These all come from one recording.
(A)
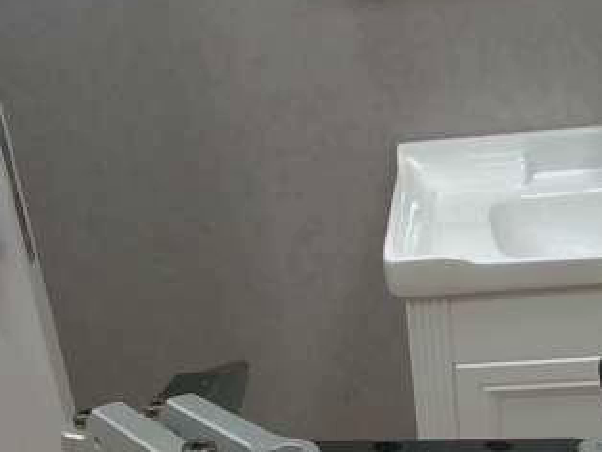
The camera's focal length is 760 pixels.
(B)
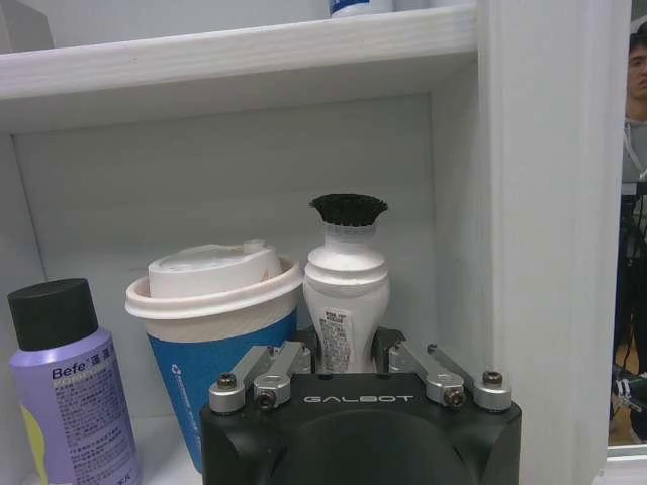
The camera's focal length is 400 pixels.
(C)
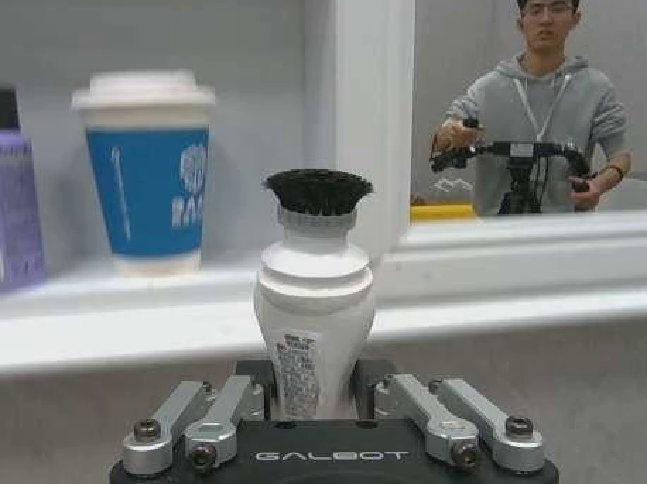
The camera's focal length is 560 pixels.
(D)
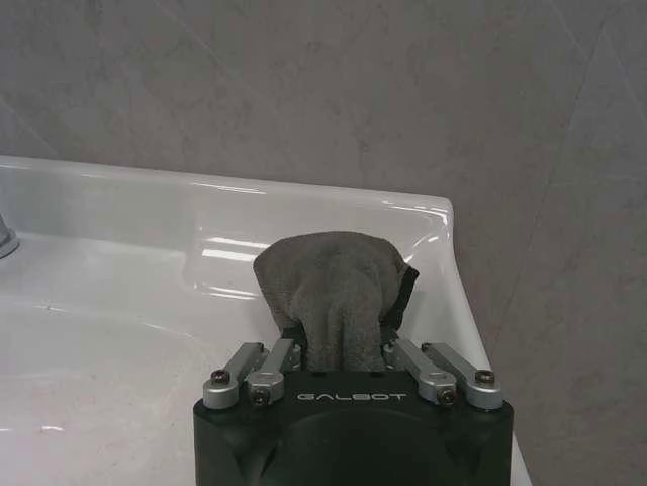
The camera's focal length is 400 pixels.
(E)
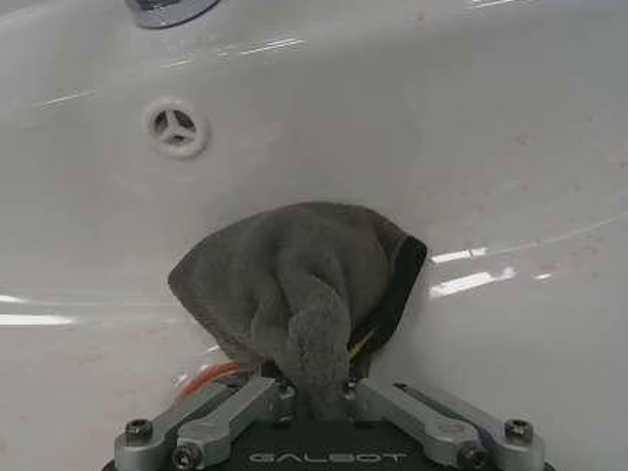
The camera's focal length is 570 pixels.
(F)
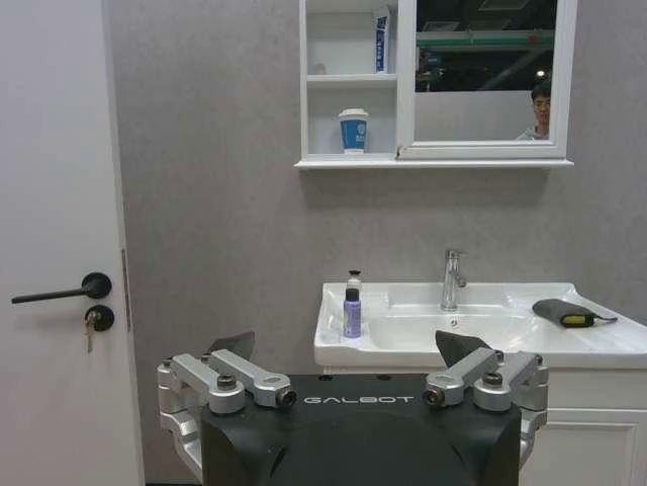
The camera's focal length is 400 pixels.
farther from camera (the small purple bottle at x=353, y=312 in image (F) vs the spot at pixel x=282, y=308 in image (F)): The spot at pixel x=282, y=308 in image (F).
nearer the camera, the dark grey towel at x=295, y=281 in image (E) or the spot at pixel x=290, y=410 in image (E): The spot at pixel x=290, y=410 in image (E).
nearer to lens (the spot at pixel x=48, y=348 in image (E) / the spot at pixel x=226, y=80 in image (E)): The spot at pixel x=226, y=80 in image (E).
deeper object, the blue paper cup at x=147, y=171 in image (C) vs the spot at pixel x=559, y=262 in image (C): The spot at pixel x=559, y=262 in image (C).
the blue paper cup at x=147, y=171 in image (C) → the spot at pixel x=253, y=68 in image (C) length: 0.14 m.
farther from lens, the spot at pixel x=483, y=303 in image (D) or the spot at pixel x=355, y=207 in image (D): The spot at pixel x=483, y=303 in image (D).
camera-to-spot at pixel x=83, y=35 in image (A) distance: 1.32 m.
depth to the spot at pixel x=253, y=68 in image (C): 0.42 m.
